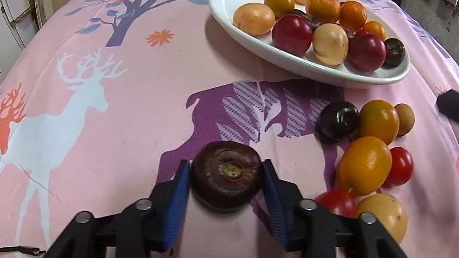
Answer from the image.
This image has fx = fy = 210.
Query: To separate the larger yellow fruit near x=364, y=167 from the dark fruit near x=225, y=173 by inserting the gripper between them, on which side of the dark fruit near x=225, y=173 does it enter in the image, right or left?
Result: right
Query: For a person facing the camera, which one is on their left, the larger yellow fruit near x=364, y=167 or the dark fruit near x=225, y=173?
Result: the larger yellow fruit
